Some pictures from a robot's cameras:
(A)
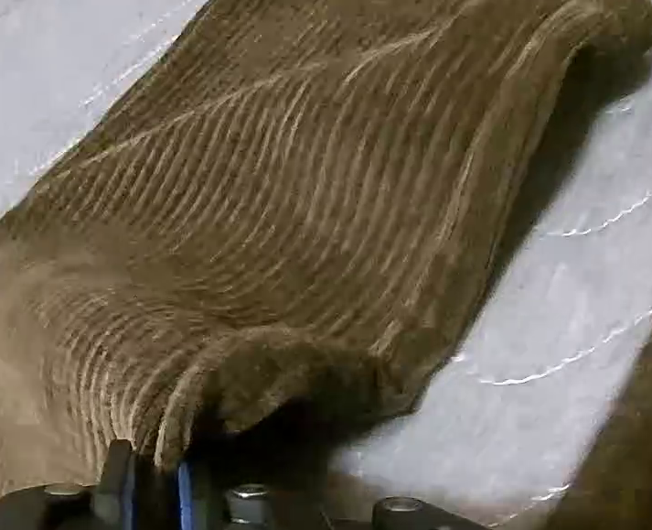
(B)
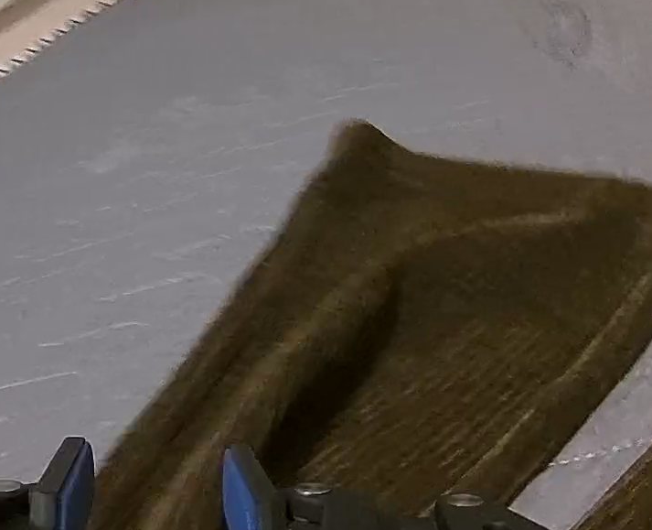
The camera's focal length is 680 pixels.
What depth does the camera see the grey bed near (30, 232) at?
Estimated at 23.1 inches.

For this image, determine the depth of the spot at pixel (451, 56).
Roughly 21.1 inches from the viewpoint.

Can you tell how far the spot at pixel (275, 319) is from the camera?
13.7 inches, roughly.

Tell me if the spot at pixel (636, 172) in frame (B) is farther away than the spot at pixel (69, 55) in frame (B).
No.

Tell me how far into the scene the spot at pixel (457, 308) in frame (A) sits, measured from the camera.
I'd estimate 7.7 inches.

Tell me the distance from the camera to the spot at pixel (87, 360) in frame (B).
Approximately 16.1 inches.

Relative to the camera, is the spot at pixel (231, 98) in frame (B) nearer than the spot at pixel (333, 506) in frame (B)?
No.

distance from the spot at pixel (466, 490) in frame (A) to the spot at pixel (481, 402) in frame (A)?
It's about 1.1 inches.

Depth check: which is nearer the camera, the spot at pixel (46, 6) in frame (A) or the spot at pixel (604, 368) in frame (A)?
Closer: the spot at pixel (604, 368) in frame (A)

